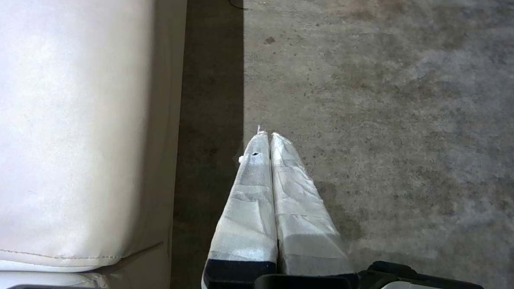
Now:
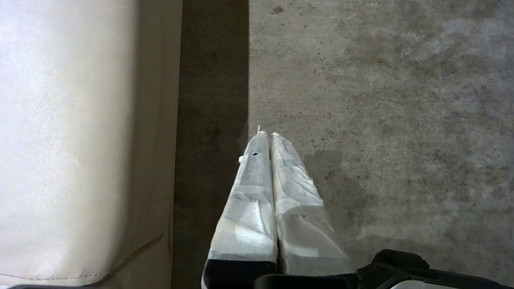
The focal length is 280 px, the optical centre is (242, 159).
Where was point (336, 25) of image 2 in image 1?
[323, 53]
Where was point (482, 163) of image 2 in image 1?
[462, 179]
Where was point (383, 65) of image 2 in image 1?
[366, 89]
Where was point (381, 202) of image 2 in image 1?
[371, 217]
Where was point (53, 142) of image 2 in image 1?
[81, 139]
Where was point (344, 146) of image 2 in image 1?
[334, 163]
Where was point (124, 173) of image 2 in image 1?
[139, 168]
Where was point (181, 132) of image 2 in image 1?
[180, 150]
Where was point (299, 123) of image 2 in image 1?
[291, 142]
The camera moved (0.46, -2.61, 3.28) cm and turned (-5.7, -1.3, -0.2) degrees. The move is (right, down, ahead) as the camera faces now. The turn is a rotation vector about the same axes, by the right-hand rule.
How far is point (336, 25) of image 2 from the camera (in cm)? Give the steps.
Match in image 1: (323, 53)
Lens distortion: small
Without the rotation = (323, 53) rotated by (5.7, 1.3, 0.2) degrees = (334, 19)
Parallax in y = 19 − 25 = -6 px, too small to triangulate
Depth ≈ 65.7 cm
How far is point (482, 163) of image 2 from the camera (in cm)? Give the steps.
Match in image 1: (462, 179)
Lens distortion: small
Without the rotation = (462, 179) rotated by (5.7, 1.3, 0.2) degrees = (472, 152)
Parallax in y = 152 − 163 = -11 px
Pixels from centre = 152 − 159 = -7 px
Depth = (focal length × move down − pixels from centre × move ahead) / parallax = (280 × (-2.61) − (-7) × 3.28) / (-11) = (-730.8 − (-22.96)) / (-11) = -707.84 / (-11) = 64.3 cm
